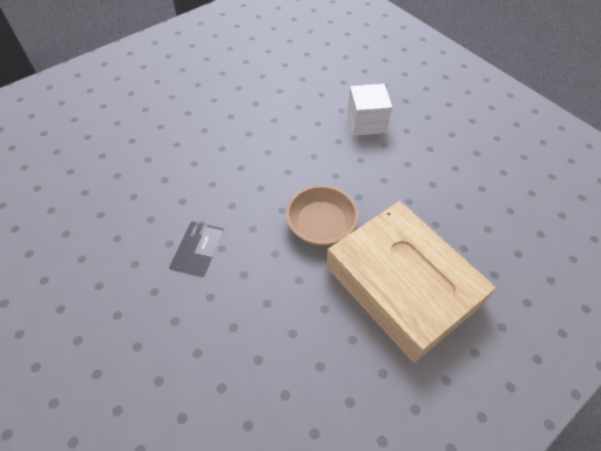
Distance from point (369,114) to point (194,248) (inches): 14
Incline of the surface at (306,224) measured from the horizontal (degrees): 1
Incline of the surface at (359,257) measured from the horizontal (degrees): 0
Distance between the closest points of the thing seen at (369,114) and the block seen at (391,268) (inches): 7
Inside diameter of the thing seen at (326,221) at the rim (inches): 4
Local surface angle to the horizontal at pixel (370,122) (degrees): 90
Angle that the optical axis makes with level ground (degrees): 56
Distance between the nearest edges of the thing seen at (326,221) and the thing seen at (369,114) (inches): 6
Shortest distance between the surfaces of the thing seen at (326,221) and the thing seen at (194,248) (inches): 4
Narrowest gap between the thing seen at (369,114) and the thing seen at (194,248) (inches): 11
